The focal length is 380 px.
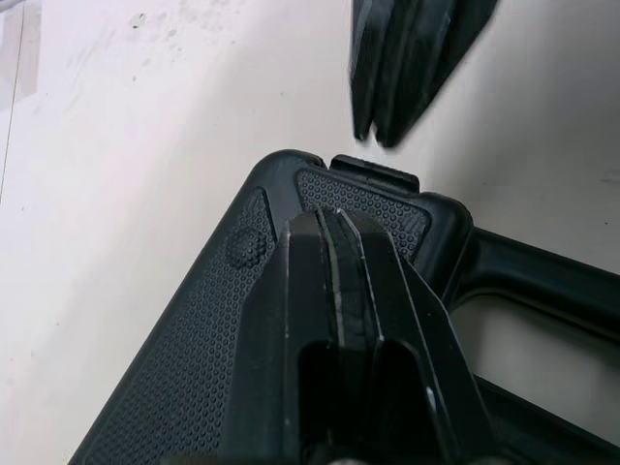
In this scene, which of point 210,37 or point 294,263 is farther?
point 210,37

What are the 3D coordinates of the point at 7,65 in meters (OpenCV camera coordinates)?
(-0.335, -0.184, 0.413)

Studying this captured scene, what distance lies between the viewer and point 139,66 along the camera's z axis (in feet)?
0.980

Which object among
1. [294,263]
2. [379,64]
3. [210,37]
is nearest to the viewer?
[294,263]

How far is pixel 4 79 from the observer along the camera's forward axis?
399 millimetres

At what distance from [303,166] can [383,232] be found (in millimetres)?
55

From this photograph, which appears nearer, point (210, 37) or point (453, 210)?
point (453, 210)

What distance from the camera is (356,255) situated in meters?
0.068

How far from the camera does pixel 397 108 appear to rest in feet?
0.356

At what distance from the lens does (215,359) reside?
105 millimetres

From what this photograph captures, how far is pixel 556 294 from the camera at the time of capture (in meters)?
0.100

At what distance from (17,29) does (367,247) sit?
0.569 m

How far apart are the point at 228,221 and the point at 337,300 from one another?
7.2 centimetres

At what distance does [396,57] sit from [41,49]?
45.5 cm

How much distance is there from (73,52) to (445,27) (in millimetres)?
400

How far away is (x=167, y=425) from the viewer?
0.101m

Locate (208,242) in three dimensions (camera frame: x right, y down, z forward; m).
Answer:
(-0.033, 0.003, 0.123)

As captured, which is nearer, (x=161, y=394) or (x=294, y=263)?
(x=294, y=263)

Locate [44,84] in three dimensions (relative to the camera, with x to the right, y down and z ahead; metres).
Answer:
(-0.254, -0.141, 0.356)

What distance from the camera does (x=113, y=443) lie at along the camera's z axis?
10.5 cm

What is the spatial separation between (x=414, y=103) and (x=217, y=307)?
0.081 m

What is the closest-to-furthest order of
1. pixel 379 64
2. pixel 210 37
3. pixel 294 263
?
pixel 294 263 < pixel 379 64 < pixel 210 37

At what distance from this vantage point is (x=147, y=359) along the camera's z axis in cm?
11.4
